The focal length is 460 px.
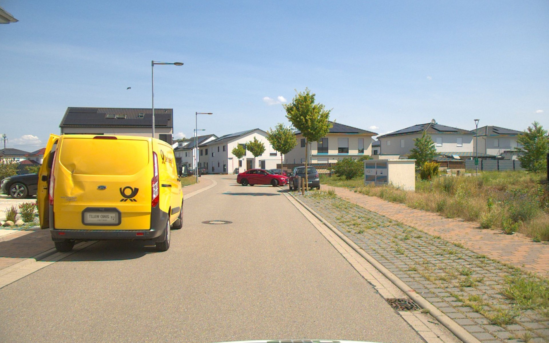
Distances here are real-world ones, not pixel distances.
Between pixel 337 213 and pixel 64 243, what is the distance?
8.95 m

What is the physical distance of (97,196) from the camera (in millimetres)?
7461

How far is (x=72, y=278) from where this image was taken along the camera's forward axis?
650cm

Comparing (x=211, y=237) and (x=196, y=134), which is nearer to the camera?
(x=211, y=237)

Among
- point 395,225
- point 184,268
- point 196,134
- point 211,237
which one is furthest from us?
point 196,134

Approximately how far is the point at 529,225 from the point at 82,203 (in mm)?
8833

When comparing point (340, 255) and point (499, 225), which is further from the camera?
point (499, 225)

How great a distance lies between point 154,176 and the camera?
7707mm

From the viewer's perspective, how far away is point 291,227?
11.9 m

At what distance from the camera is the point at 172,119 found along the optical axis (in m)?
62.8

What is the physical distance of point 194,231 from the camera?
1089 centimetres

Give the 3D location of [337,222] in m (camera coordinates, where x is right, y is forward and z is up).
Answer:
(1.61, 12.60, -1.41)

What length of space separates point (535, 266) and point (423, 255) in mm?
1738

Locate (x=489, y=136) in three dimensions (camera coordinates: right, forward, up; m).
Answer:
(34.43, 75.63, 5.08)

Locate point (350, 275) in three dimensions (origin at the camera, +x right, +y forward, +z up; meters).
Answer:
(1.04, 6.70, -1.48)

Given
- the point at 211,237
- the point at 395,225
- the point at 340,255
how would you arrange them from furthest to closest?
the point at 395,225 > the point at 211,237 > the point at 340,255

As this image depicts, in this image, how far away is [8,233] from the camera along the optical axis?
10033 mm

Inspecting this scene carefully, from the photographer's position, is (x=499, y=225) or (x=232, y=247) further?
(x=499, y=225)

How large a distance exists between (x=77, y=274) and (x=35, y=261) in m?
1.21

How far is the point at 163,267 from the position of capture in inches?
278

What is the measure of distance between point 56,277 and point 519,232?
8.75 m

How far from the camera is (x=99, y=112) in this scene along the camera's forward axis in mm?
62391

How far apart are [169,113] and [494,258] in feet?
200
